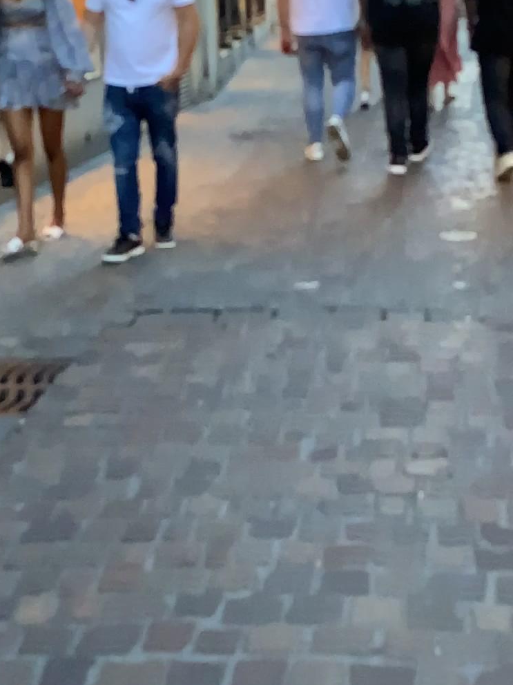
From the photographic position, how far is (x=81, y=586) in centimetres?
237

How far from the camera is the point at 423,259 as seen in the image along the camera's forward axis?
16.1 feet

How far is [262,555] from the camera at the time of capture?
2.45 metres

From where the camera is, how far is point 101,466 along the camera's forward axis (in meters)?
2.97

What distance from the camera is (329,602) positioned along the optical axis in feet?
7.38

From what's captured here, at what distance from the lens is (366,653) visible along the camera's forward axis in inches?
81.6

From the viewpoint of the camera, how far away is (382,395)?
3.36 meters

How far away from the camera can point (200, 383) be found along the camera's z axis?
3.52m

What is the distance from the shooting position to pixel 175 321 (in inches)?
163
